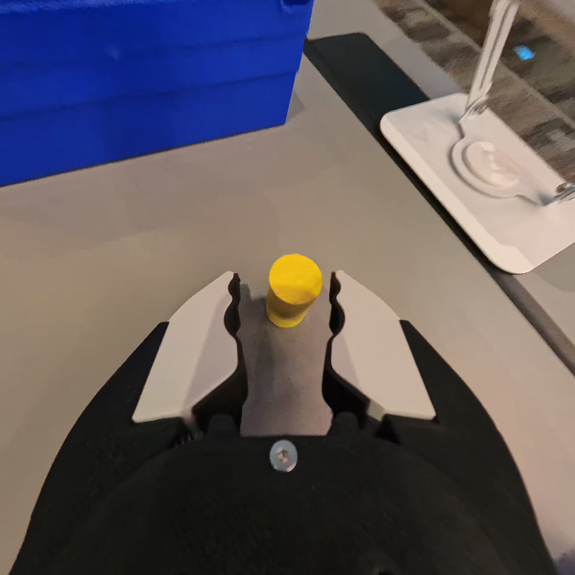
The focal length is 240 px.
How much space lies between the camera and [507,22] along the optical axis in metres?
0.197

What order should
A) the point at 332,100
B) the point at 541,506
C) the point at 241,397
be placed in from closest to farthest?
1. the point at 241,397
2. the point at 541,506
3. the point at 332,100

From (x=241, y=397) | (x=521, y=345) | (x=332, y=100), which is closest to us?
(x=241, y=397)

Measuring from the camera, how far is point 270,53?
189 mm

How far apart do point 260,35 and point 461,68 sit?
253.1 cm

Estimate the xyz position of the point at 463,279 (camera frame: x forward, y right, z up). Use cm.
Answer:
(21.9, 16.0, 0.7)

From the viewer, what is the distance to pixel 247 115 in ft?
0.758

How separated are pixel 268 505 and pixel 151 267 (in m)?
0.184

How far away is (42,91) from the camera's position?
0.497ft

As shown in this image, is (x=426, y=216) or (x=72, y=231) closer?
(x=72, y=231)

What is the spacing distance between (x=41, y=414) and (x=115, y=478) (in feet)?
0.500

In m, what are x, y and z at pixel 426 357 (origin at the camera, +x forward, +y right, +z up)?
(0.077, 0.045, -0.022)

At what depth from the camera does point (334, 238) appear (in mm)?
218

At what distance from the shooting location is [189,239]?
0.200m

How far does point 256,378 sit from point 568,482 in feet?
0.755

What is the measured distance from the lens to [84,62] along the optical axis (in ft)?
0.484

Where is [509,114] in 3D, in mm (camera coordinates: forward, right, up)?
(1640, 1509, 1178)

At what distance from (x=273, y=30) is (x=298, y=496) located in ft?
0.857

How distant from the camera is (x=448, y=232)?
23.7 cm

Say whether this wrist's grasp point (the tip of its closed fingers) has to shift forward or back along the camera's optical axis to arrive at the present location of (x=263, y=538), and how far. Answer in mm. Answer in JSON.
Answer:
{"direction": "back", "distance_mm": 105}

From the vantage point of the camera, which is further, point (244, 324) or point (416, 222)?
point (416, 222)

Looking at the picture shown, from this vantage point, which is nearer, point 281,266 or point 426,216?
point 281,266

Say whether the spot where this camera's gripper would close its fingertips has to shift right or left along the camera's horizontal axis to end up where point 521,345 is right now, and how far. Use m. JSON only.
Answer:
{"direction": "right", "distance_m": 0.198}

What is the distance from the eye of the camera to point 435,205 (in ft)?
0.816

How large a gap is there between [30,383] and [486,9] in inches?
138.06

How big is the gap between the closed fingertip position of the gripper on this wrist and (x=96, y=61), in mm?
177

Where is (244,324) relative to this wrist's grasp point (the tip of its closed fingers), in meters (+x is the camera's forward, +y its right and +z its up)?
(0.035, -0.031, -0.034)
